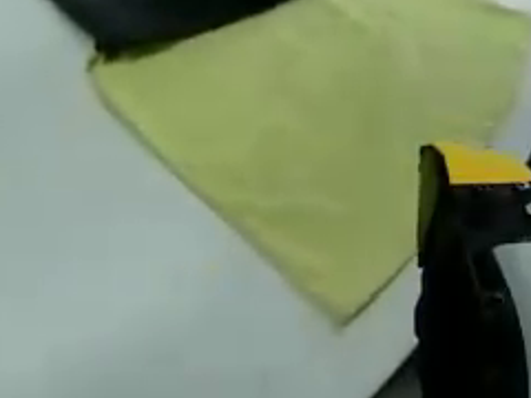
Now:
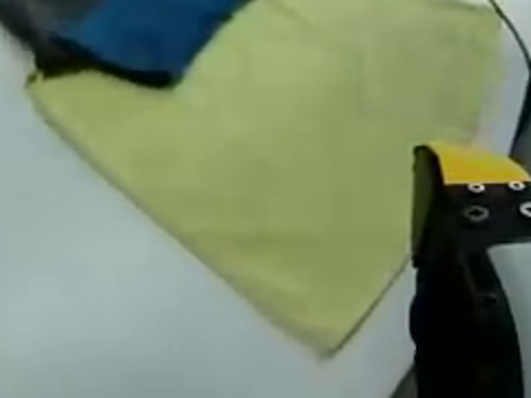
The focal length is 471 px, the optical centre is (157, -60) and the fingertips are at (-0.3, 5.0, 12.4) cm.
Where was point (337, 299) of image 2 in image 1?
[354, 274]
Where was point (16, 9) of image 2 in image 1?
[79, 0]
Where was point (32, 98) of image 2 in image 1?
[91, 81]
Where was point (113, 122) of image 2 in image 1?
[164, 105]
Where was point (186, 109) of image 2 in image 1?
[233, 95]
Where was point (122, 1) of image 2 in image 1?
out of view
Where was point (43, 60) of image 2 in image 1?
[103, 46]
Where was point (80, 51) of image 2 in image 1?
[138, 39]
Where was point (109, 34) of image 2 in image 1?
[164, 24]
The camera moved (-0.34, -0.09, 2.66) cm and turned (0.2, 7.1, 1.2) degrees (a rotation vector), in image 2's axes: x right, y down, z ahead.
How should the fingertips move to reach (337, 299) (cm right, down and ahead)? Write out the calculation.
Same point in image 1: (354, 274)
Lens distortion: too large to triangulate
Estimated depth ≈ 16.3 cm
Right of the camera ≈ 8.6 cm
Down from the camera ≈ 17.1 cm
Offset = (right, down, depth) - fingertips = (8.6, 17.1, 16.3) - (-0.3, 5.0, 12.4) = (8.9, 12.1, 3.9) cm
Between the fingers? no
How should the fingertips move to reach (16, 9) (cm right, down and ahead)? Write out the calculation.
Same point in image 1: (79, 0)
Lens distortion: small
Without the rotation = (79, 0) rotated by (-0.2, -7.1, -1.2) degrees = (19, 6)
Shift in x = 19 - 16 = 3 px, too small to triangulate
Estimated depth ≈ 35.1 cm
Right of the camera ≈ -10.9 cm
Down from the camera ≈ 5.4 cm
Offset = (right, down, depth) - fingertips = (-10.9, 5.4, 35.1) - (-0.3, 5.0, 12.4) = (-10.6, 0.4, 22.7) cm
Between the fingers? no
